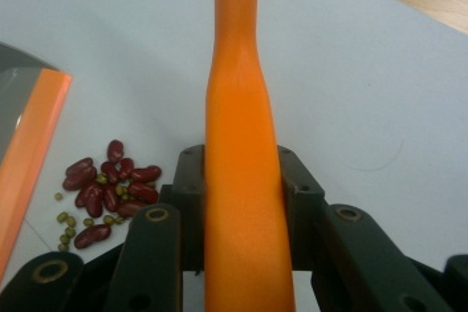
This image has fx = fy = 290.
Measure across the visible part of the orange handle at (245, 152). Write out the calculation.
Real size ≈ 2.2 cm
Edges: (206, 154), (276, 151)
Apparent size = √((276 − 206)² + (154 − 151)²) = 70 px
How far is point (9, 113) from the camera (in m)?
0.17
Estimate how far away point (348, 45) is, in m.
0.21
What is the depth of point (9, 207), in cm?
13.6
